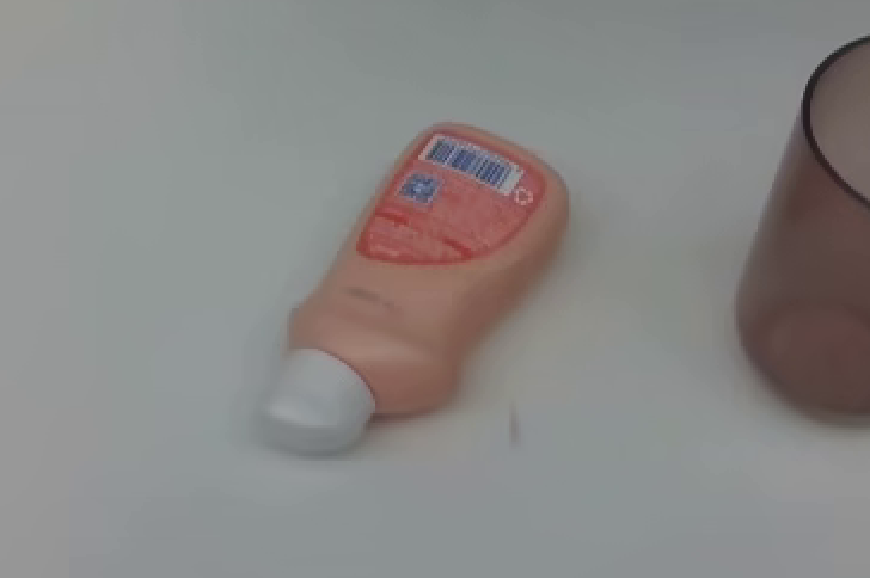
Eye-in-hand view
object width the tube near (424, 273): 48 millimeters
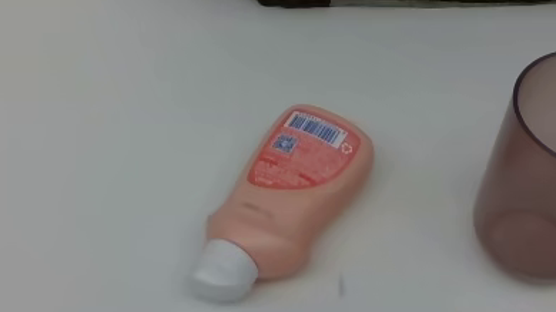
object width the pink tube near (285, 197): 49 millimeters
